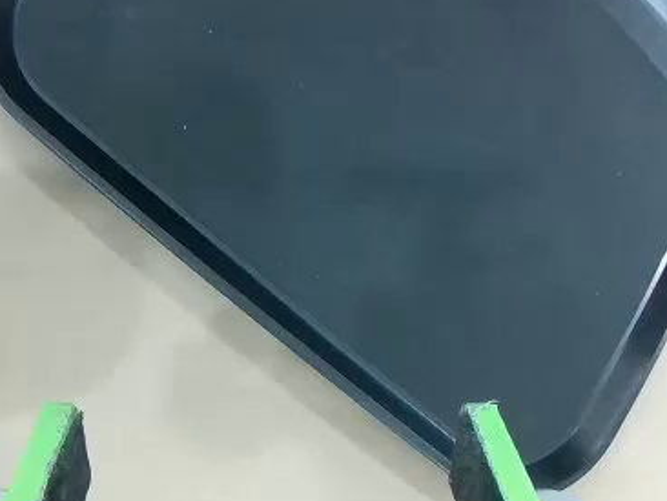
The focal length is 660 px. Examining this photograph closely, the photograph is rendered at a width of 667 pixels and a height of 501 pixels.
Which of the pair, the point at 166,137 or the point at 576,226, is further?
the point at 576,226

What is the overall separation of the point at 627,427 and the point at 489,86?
185mm

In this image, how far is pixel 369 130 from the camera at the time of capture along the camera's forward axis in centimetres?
28.0

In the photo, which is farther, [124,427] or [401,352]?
[401,352]

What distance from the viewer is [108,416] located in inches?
9.44

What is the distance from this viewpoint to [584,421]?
0.970ft

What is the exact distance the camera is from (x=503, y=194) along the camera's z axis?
0.296m

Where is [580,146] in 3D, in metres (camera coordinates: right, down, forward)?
(0.124, -0.052, 0.313)

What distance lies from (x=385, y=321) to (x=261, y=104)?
104 mm

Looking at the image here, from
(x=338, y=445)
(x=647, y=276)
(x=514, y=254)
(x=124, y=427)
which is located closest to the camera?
(x=124, y=427)

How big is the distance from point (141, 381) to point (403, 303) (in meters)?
0.112

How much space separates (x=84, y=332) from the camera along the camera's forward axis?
0.241 metres

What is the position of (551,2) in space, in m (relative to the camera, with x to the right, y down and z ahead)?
(0.116, -0.130, 0.318)

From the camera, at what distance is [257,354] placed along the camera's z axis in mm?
260

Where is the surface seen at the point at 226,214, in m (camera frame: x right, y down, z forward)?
(-0.042, -0.015, 0.258)

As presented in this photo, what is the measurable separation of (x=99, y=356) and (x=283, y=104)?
4.98 inches

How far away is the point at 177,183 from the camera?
0.833 ft

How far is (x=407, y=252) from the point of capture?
0.279 meters

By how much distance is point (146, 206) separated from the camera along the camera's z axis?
24.4 cm

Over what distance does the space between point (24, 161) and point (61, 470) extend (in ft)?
0.551

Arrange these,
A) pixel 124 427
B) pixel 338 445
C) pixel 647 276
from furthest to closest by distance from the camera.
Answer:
pixel 647 276 > pixel 338 445 > pixel 124 427

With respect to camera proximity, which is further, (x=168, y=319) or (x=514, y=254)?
(x=514, y=254)

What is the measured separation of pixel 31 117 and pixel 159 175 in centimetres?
5.6
